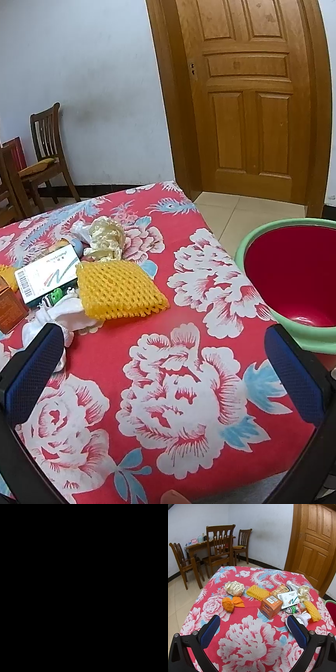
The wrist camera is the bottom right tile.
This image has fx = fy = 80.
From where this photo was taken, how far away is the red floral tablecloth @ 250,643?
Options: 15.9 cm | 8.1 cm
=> 15.9 cm
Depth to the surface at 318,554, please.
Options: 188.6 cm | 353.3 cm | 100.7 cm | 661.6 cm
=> 100.7 cm
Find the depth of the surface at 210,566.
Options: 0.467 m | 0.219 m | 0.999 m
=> 0.999 m
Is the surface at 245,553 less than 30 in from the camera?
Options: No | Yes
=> No
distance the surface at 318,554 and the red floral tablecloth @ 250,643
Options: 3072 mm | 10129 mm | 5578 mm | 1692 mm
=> 1692 mm
